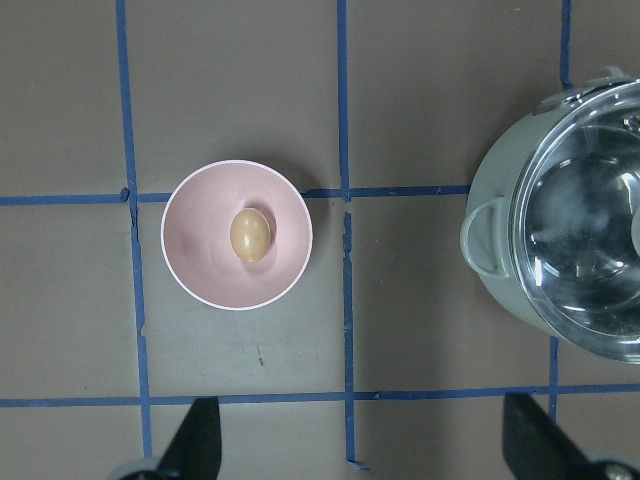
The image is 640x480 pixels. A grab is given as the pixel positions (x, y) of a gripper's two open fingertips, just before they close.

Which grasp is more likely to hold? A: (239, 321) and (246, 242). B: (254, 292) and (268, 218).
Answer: A

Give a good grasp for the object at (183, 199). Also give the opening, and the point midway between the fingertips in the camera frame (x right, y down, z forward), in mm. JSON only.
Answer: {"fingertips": [[204, 160], [239, 229]], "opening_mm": 80, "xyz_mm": [-105, -49, 485]}

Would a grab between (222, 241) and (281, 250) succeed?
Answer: Yes

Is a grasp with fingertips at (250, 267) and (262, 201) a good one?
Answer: Yes

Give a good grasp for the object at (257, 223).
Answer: [[225, 234], [281, 234]]

